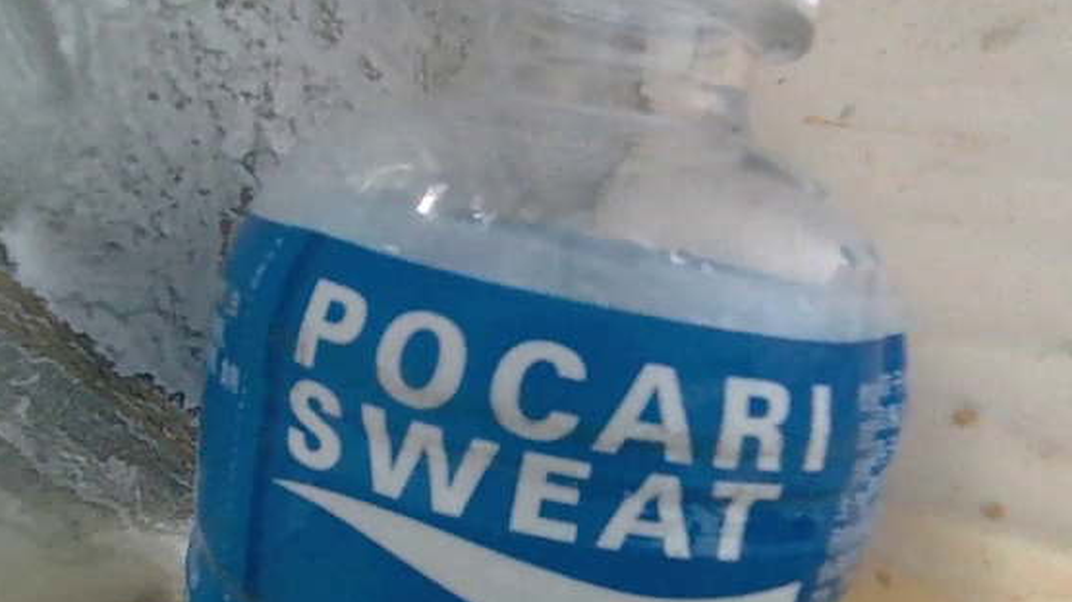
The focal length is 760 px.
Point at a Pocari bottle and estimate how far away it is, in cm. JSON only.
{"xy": [551, 518], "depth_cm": 5.7}
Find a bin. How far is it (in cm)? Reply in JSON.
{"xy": [976, 286], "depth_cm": 8.5}
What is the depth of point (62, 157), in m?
0.07
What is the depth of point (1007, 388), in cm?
8.1
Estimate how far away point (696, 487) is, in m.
0.06
